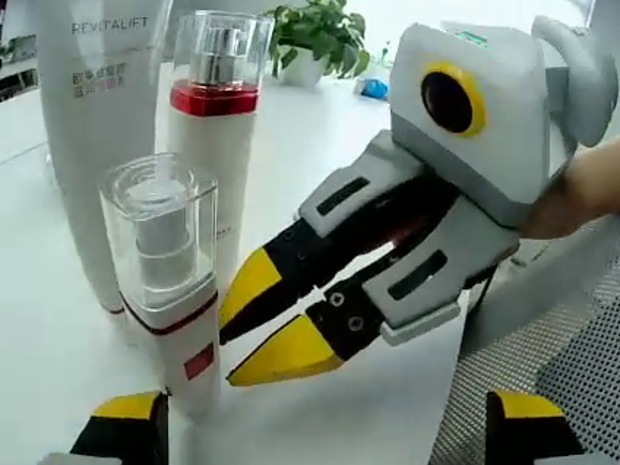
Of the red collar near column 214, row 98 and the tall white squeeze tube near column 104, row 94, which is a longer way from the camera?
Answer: the red collar
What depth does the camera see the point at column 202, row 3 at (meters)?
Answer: about 2.386 meters
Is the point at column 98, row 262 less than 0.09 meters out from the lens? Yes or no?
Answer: no
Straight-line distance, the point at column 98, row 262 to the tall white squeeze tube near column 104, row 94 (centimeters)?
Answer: about 7.1 centimeters
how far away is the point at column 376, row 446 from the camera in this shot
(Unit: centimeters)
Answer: about 13.5 centimeters
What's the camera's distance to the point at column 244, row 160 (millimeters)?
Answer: about 155 millimeters
